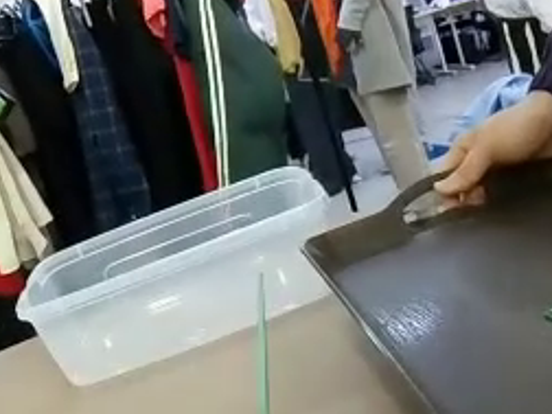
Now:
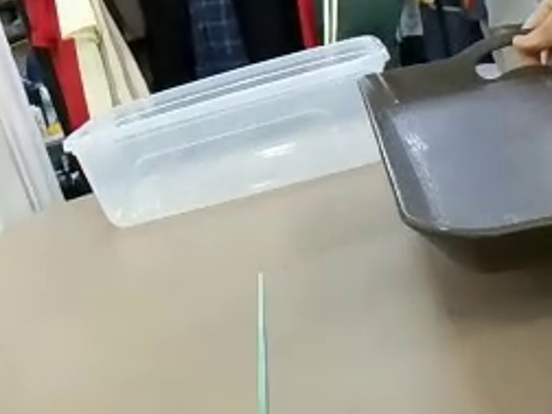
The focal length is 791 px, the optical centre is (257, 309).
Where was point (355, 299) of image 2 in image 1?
out of view
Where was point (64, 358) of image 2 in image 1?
out of view
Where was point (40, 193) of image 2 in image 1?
out of view
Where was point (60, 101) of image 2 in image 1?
out of view
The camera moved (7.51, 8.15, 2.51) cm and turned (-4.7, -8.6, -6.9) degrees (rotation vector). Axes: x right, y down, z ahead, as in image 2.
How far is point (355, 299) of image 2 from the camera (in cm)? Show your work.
Same point in image 1: out of view, so can't triangulate
Depth: about 47.4 cm
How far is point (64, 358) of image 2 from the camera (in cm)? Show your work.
Same point in image 1: out of view, so can't triangulate
Depth: about 51.7 cm
